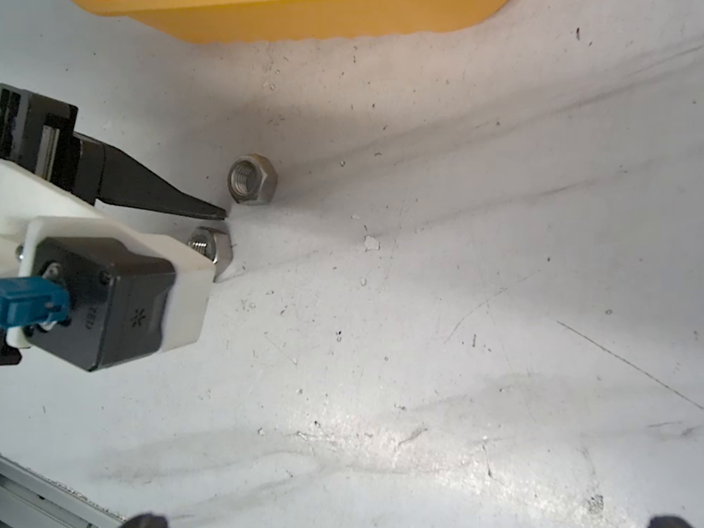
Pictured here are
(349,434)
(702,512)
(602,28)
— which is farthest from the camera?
(349,434)

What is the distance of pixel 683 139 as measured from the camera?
182 millimetres

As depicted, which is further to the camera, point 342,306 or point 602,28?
point 342,306

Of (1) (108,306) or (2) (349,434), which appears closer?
(1) (108,306)

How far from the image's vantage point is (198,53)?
1.004 ft

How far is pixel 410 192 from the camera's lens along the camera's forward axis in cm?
23.8

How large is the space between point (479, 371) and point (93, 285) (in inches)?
6.08

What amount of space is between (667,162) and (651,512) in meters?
0.13

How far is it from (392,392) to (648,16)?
0.19 meters

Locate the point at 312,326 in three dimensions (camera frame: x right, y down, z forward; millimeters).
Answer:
(-19, 31, 263)

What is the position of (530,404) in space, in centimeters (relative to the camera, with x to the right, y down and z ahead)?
(7.9, 5.8, 20.9)

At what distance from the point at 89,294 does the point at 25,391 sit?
0.27 m

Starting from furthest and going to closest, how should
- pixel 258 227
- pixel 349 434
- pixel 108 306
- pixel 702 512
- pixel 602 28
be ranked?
1. pixel 258 227
2. pixel 349 434
3. pixel 602 28
4. pixel 702 512
5. pixel 108 306

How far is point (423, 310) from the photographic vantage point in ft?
0.77

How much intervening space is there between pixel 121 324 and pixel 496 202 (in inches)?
6.06

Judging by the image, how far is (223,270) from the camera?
11.37 inches

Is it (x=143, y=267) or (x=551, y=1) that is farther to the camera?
(x=551, y=1)

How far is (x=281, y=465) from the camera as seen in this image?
271 mm

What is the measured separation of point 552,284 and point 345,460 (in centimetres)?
13.2

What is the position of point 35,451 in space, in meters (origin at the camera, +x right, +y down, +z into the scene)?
(-0.214, 0.120, 0.366)

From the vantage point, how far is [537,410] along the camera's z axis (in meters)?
0.21

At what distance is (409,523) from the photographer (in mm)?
235

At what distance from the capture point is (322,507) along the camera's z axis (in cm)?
25.8
